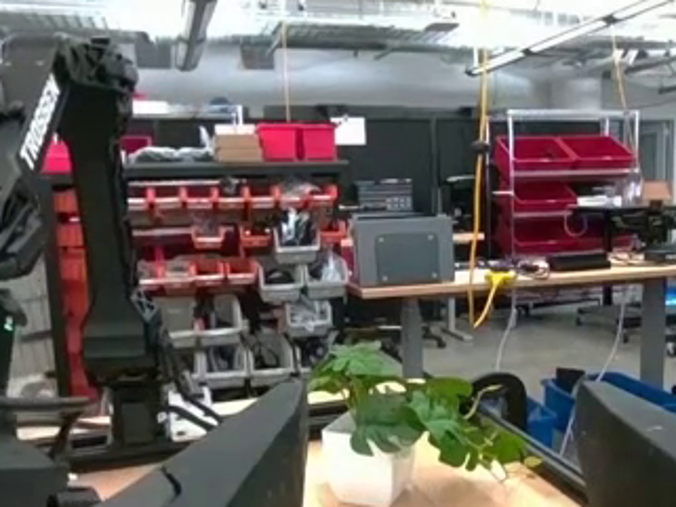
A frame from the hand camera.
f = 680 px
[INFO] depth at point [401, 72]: 518.8 centimetres
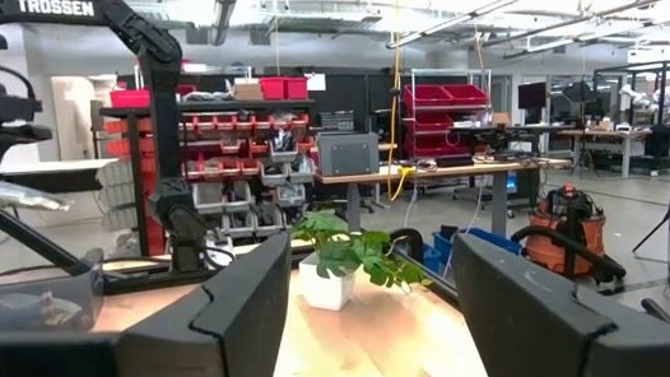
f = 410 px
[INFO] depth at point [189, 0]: 452.4 centimetres
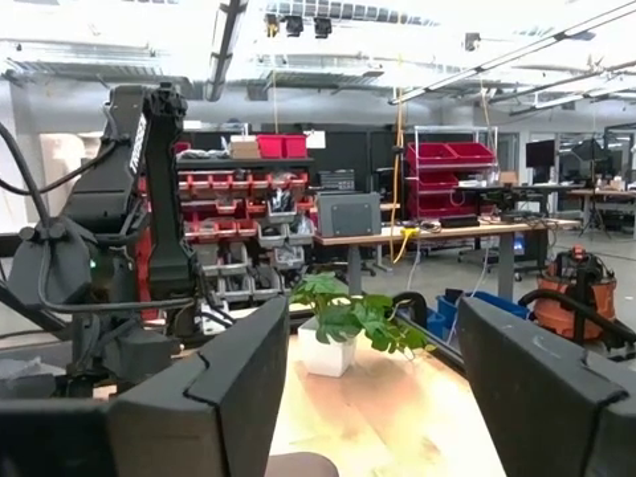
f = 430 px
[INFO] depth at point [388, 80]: 496.4 centimetres
